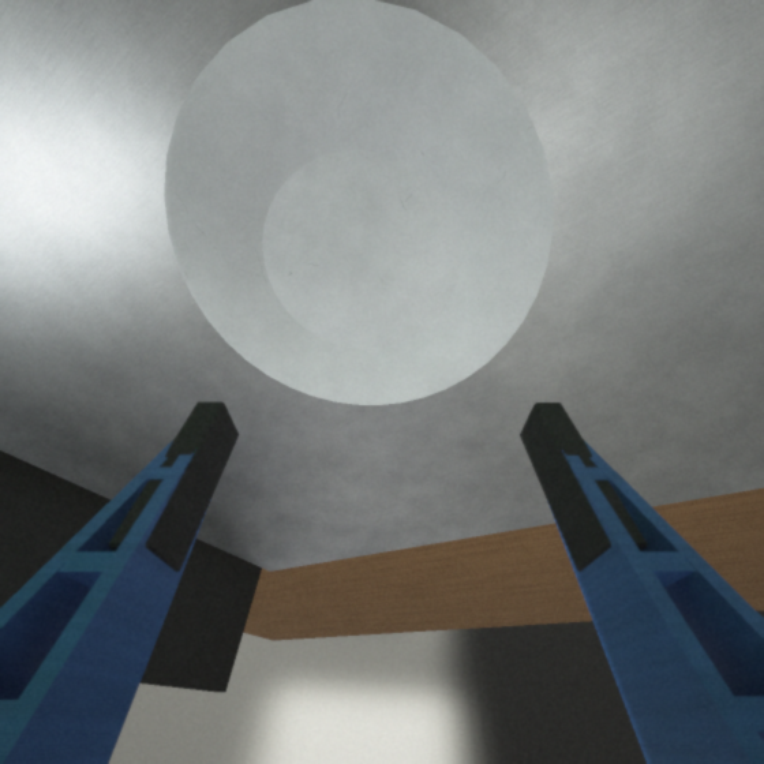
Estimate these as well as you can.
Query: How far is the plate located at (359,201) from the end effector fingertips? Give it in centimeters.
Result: 13.0 cm.
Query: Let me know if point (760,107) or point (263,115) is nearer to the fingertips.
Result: Point (263,115).
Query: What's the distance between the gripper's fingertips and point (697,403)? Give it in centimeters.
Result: 31.3 cm.
